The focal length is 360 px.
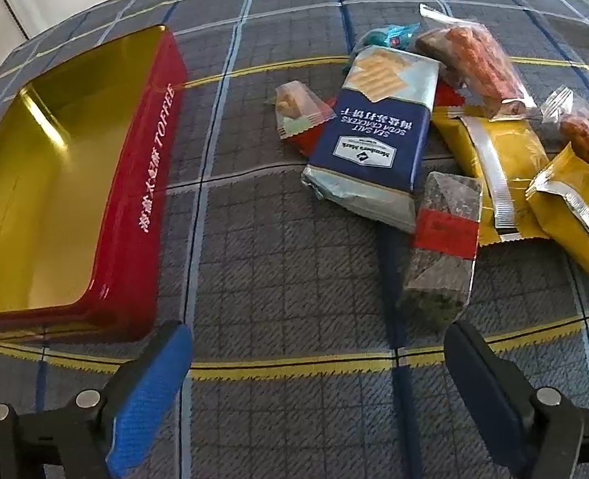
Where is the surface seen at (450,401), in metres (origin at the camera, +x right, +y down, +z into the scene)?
(0.065, 0.070, 0.129)

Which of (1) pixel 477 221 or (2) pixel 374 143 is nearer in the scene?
(1) pixel 477 221

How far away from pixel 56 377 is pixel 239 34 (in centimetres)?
31.3

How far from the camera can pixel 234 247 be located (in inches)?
7.25

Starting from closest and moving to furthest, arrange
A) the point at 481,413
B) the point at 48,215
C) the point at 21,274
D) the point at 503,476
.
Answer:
the point at 481,413 → the point at 503,476 → the point at 21,274 → the point at 48,215

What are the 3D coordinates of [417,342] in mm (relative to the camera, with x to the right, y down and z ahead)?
(54, 46, 146)

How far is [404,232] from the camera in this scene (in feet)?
0.56

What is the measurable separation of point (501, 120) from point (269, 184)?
0.467 feet

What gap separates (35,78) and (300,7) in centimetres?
27.3

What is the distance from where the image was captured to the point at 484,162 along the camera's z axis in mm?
160

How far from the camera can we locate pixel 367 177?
0.17m

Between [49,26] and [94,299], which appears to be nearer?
[94,299]

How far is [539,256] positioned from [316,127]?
137 millimetres

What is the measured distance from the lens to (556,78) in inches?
8.38

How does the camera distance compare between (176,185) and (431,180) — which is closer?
(431,180)

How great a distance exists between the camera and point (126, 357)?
164 mm

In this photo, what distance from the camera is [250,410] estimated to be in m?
0.14

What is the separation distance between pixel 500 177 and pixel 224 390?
0.17 meters

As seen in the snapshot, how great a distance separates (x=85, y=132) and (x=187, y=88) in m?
0.10

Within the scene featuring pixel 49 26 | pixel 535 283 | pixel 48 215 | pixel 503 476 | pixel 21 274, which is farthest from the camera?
pixel 49 26

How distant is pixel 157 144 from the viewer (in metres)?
0.20

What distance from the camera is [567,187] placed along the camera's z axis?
0.452 ft

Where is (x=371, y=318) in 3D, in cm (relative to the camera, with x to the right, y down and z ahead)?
(3.4, 3.6, 15.4)
